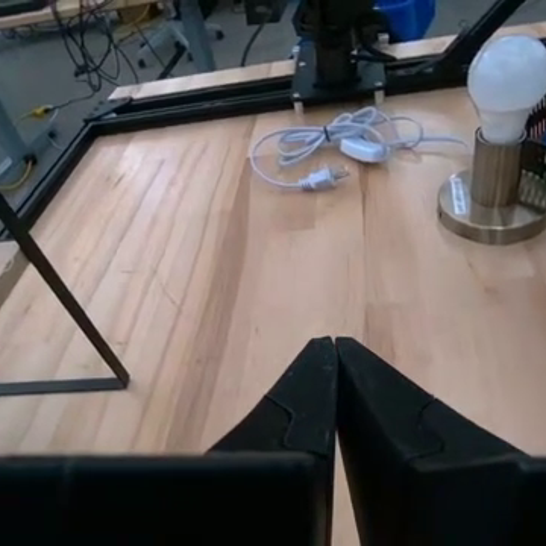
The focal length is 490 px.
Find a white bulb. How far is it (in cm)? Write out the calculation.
Position in the image: (510, 70)
Endpoints: (470, 65), (536, 103)
Size in the image = sqrt((536 - 470)^2 + (103 - 65)^2) = 76 px
Real size ≈ 5.6 cm
Depth = focal length * real size / size in the image = 490 * 5.6 / 76 = 36.1 cm
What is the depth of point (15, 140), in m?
2.71
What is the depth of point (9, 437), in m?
0.37
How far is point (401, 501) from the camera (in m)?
0.06
